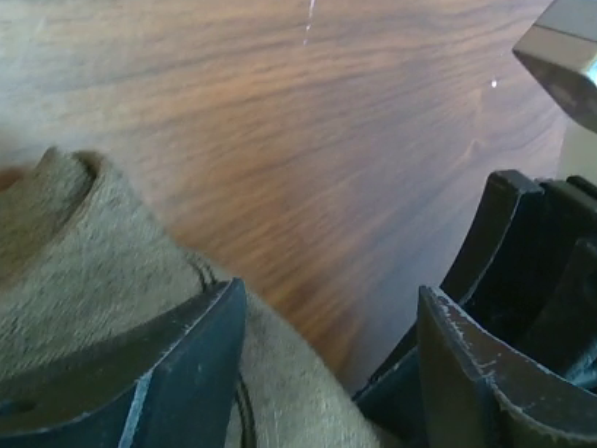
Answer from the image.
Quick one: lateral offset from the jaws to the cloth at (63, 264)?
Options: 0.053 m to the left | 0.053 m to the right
0.053 m to the left
